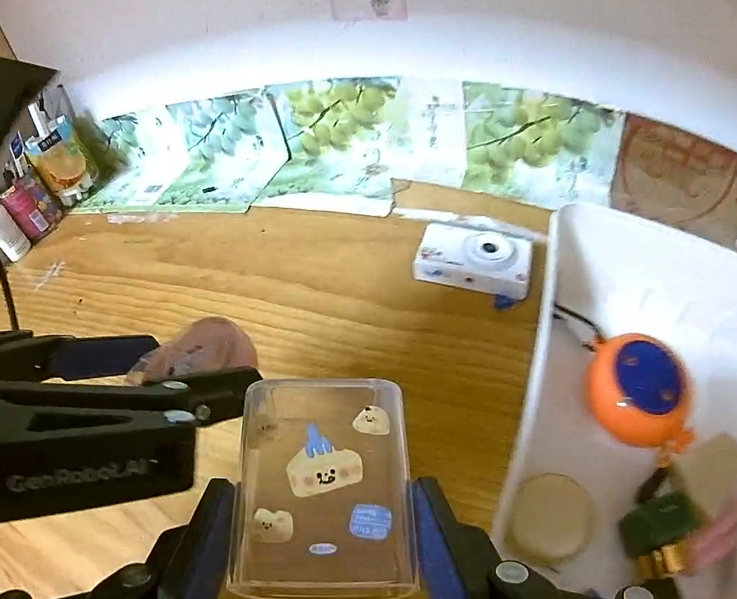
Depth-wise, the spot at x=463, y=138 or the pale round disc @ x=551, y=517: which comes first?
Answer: That's the pale round disc @ x=551, y=517.
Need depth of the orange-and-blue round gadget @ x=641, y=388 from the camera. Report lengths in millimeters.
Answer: 228 millimeters or so.
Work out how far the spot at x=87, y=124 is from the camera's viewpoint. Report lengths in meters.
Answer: About 0.545 meters.
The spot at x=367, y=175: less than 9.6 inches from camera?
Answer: No
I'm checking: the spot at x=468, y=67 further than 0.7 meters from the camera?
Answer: No
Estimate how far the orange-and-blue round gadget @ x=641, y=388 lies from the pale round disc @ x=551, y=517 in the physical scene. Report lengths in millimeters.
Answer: That's roughly 96 millimeters.
